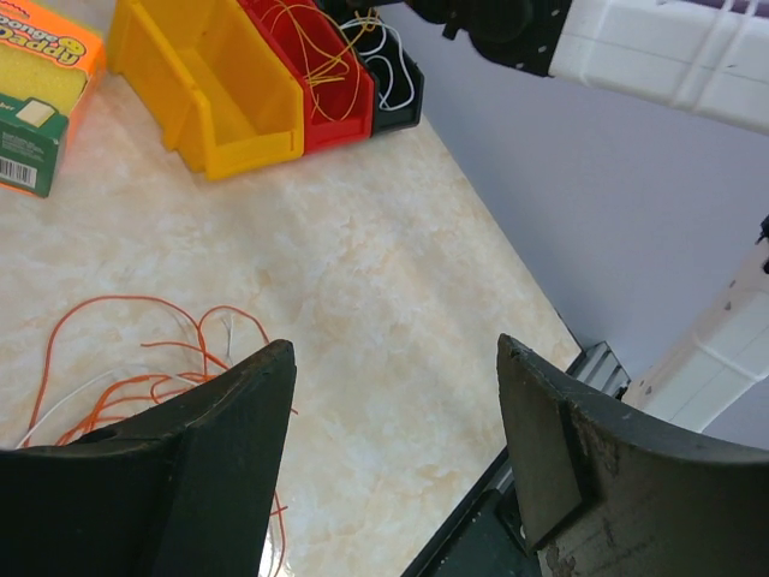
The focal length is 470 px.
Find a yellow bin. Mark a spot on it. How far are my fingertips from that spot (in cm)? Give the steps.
Where the fingertips would meet: at (393, 349), depth ≈ 14.9 cm
Yellow bin: at (222, 96), depth ≈ 50.3 cm
Ahead = object depth − fingertip depth = 50.3 − 14.9 = 35.4 cm
Right of the fingertips ≈ -18.2 cm
Down from the fingertips ≈ -22.7 cm
Straight-line distance = √(ahead² + right² + down²) = √(35.4² + (-18.2)² + (-22.7)²) = 45.8 cm
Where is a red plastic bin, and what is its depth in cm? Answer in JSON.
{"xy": [325, 132], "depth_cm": 51.9}
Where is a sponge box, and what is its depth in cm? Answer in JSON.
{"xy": [52, 57], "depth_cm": 32.7}
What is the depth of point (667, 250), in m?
0.670
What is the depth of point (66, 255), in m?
0.338
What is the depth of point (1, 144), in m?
0.303
